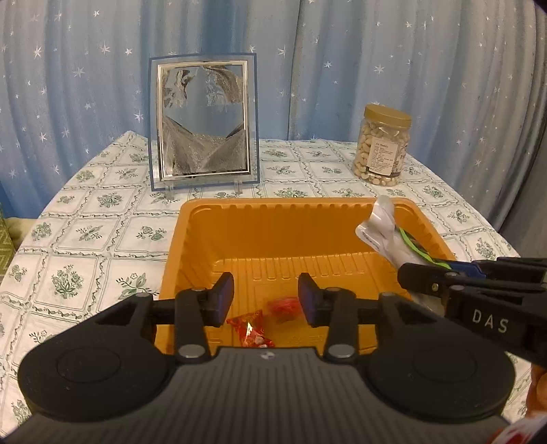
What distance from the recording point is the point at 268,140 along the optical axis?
24.27 inches

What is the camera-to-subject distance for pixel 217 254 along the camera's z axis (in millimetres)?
279

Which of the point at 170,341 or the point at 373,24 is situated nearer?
the point at 170,341

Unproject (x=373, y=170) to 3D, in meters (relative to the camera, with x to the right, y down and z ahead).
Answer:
(0.200, -0.086, 0.444)

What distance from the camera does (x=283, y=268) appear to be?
0.914 ft

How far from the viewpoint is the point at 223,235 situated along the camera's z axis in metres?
0.271

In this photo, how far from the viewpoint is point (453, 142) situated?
0.705 metres

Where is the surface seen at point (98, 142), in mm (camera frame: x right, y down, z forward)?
(-481, -211, 597)

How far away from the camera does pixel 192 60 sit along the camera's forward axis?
33.8cm

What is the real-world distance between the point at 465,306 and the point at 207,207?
0.236 m

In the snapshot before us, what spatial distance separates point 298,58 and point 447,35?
0.572 metres

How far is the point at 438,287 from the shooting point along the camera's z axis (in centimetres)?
12.6

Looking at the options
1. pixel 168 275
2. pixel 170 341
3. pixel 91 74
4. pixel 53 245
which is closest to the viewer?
pixel 170 341

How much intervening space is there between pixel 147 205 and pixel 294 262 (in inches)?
9.24

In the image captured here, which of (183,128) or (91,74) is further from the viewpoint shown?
(91,74)

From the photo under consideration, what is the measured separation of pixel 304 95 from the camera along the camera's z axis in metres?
0.600

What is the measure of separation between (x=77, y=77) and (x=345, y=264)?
29.88 inches

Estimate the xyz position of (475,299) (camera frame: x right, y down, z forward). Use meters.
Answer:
(0.098, 0.039, 0.085)

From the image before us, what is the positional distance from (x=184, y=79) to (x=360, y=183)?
35.8 cm

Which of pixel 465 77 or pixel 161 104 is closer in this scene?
pixel 161 104

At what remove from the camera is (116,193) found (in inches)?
14.94

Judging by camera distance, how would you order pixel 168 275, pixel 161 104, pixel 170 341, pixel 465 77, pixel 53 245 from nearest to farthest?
pixel 170 341, pixel 168 275, pixel 53 245, pixel 161 104, pixel 465 77

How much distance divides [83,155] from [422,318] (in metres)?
0.840
